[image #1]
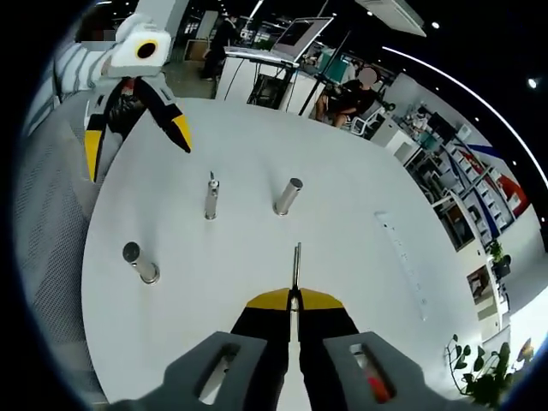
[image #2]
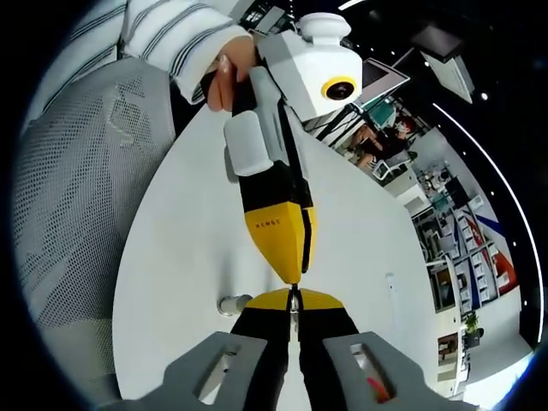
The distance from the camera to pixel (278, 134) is 9.9 cm.
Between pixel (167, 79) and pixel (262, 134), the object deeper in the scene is pixel (167, 79).
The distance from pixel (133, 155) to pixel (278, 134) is 22.3 cm.
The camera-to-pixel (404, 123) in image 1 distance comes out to 331.7 cm.
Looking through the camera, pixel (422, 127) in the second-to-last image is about 290.6 cm away.
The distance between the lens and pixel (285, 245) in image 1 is 26.0 cm.
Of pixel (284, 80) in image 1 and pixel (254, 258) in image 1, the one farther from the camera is pixel (284, 80) in image 1.
